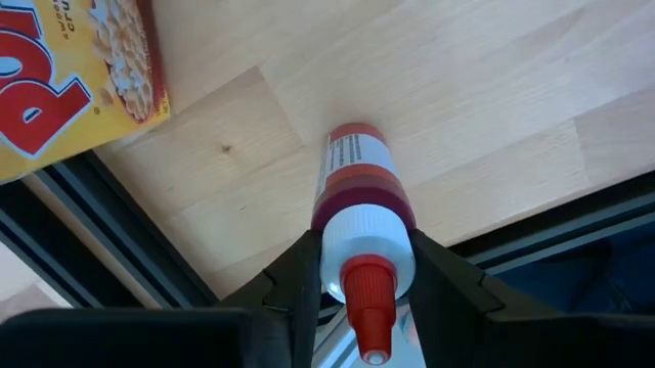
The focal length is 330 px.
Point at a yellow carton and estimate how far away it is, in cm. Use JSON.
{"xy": [83, 90], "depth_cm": 11.6}
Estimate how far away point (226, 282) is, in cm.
22.2
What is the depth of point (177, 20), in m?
0.15
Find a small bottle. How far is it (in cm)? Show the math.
Pixel: (362, 218)
Edges: (322, 243), (409, 243)
Size in pixels = 409 - 322 = 87 px
Actual size ≈ 2.3 cm
Distance = focal length × actual size / size in pixels = 330 × 2.3 / 87 = 8.7 cm
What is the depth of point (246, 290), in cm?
6.6
